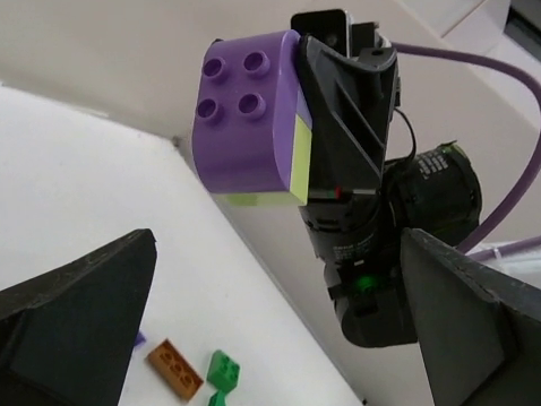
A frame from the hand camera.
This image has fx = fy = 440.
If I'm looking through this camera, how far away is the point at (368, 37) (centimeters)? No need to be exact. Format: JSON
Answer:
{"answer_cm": 30}
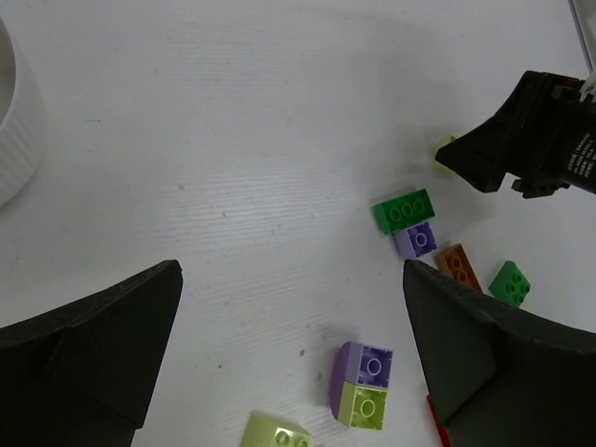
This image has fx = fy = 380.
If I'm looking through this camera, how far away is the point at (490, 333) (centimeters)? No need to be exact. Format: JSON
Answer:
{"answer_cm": 8}
